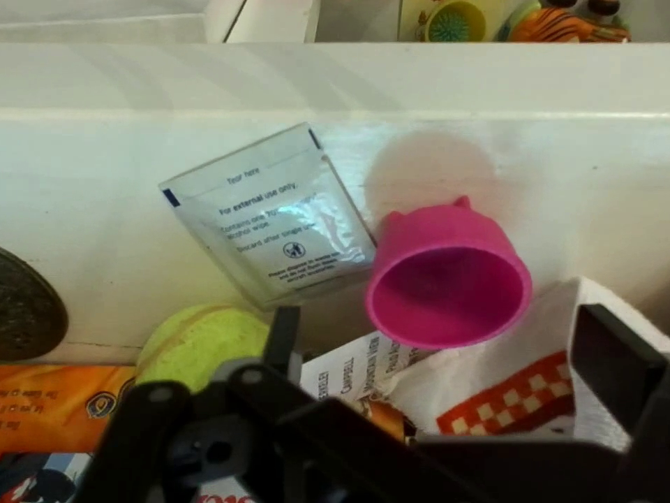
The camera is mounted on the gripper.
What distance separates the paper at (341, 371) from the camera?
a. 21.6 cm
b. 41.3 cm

a

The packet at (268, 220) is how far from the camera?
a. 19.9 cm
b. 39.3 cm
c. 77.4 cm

a

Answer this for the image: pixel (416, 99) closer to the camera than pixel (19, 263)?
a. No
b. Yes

b

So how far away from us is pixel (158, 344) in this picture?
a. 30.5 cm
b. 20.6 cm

b

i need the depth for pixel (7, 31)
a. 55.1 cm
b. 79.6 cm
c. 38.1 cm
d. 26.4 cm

d

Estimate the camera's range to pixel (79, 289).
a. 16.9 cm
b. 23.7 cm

b

